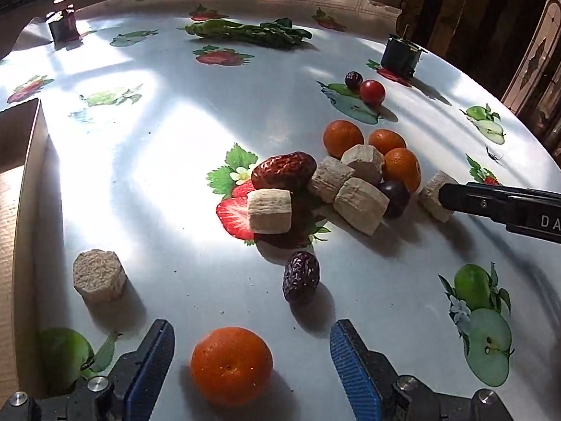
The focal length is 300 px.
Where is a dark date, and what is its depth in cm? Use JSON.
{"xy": [301, 276], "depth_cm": 13.6}
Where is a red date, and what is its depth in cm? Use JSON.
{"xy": [284, 170], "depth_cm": 16.6}
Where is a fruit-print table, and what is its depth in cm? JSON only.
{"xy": [139, 154], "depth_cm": 19.8}
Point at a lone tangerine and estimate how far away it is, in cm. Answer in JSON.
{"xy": [231, 364], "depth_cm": 10.3}
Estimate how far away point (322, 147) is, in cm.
22.2
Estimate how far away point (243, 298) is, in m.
0.15
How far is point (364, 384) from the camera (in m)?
0.08
